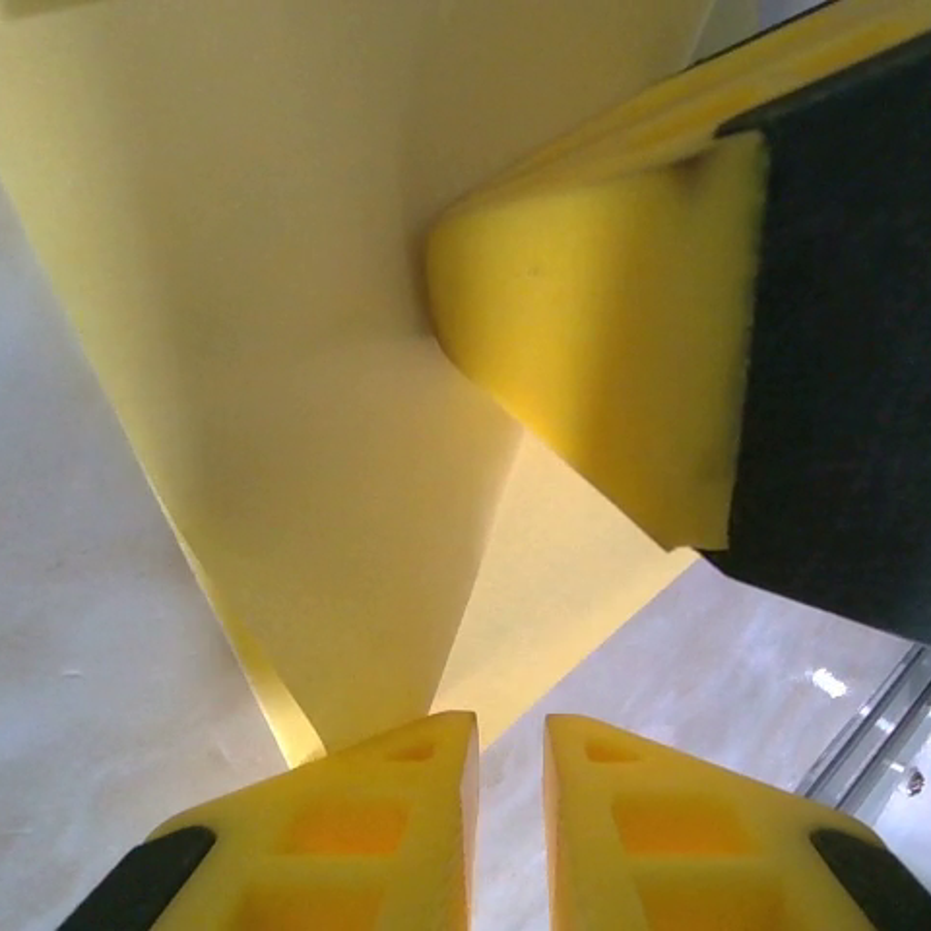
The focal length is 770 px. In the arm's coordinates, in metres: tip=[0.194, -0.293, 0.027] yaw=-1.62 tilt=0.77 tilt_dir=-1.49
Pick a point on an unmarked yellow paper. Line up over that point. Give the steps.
Unmarked yellow paper: pixel (227, 173)
Spot straight below the gripper: (439, 697)
Offset right in the picture ≈ -0.021 m
Offset up in the picture ≈ 0.066 m
Picture right, in the arm's axes = (cos(yaw), sin(yaw)) = (cos(-1.62), sin(-1.62)) = (-0.049, -0.999)
Picture up, in the arm's axes = (-sin(yaw), cos(yaw)) = (0.999, -0.049)
Move = offset right * picture right + offset up * picture up = -0.021 * (-0.049, -0.999) + 0.066 * (0.999, -0.049) = (0.067, 0.018) m
New position = tip + move = (0.194, -0.293) + (0.067, 0.018) = (0.261, -0.275) m
Length of the move = sqrt(0.067^2 + 0.018^2) = 0.069 m
Already lined up (within 0.02 m)? 0.069 >= 0.02, so no
